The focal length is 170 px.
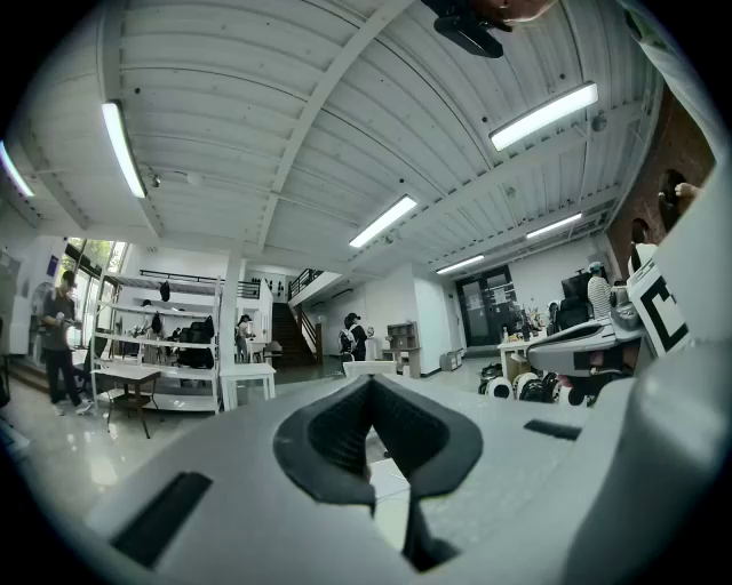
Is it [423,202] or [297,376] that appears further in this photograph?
[297,376]

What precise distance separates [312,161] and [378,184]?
2.820ft

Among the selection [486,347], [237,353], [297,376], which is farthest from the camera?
[486,347]

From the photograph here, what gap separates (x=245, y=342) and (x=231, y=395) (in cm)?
255.5

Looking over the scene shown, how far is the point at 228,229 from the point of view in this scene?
2.377 metres

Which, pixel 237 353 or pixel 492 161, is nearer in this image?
pixel 492 161

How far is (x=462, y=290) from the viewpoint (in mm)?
5668

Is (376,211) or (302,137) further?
(376,211)

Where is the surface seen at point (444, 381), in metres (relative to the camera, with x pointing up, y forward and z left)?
(-1.845, 3.141, -1.563)

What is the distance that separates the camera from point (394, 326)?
14.526ft

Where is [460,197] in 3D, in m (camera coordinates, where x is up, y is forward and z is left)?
(1.354, 2.135, -1.327)

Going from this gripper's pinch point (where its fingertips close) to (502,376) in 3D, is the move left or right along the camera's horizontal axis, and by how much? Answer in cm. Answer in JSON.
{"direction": "right", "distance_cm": 175.3}

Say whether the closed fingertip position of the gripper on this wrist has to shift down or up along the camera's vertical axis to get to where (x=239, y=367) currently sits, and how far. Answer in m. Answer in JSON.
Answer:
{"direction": "down", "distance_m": 0.953}

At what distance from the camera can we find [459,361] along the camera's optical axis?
13.327ft

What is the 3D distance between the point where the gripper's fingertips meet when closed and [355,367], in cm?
142.3

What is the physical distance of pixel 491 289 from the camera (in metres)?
4.983

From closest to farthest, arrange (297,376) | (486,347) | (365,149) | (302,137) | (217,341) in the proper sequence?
(302,137)
(365,149)
(217,341)
(297,376)
(486,347)

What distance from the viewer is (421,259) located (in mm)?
4501

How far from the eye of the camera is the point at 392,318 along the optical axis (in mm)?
4573

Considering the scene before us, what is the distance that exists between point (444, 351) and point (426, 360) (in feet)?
2.981

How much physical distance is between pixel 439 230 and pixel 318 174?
7.957ft

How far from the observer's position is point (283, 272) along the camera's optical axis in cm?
554.8

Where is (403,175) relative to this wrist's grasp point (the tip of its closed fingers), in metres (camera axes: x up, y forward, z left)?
(1.503, 1.796, -0.433)

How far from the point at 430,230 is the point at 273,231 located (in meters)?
2.870

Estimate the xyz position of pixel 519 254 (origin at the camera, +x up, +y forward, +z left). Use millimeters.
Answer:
(1093, 4091, -4485)

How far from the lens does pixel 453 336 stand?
4806mm

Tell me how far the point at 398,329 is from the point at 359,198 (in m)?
3.250
